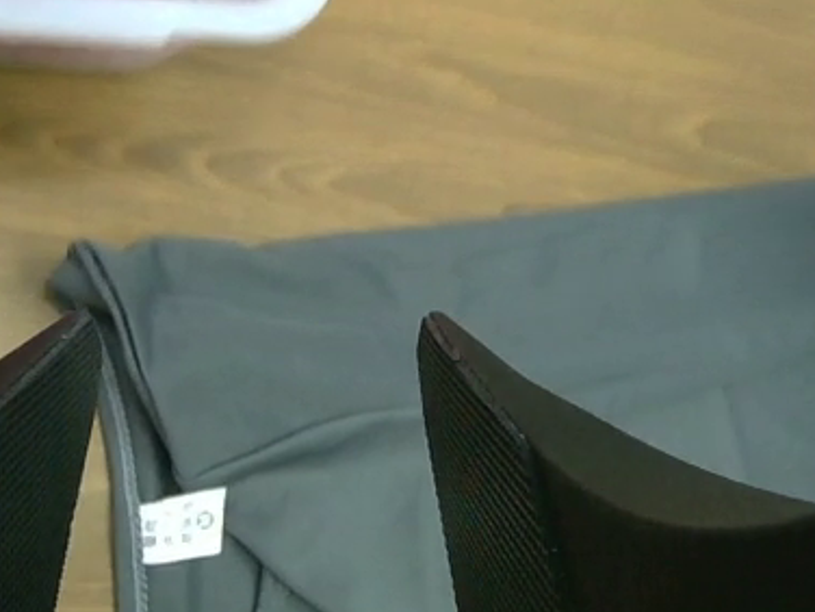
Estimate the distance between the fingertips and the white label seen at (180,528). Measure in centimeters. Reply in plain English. From the fingertips, the distance to the white label seen at (180,528) comes to 18 cm.
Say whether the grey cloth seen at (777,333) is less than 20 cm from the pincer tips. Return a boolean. False
